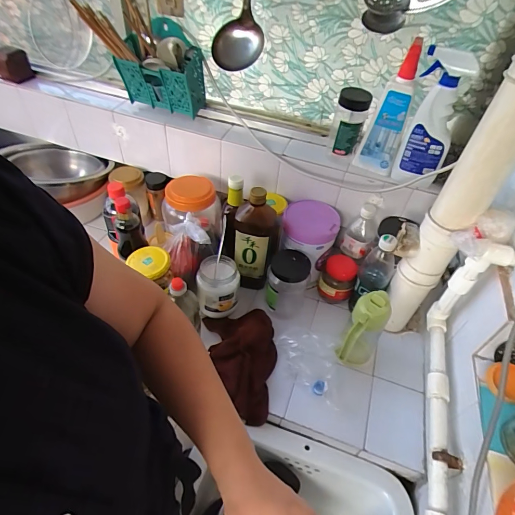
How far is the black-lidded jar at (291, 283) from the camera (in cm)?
79.8
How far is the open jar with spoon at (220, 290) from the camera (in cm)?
76.1
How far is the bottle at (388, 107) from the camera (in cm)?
68.4
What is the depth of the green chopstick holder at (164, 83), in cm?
79.5
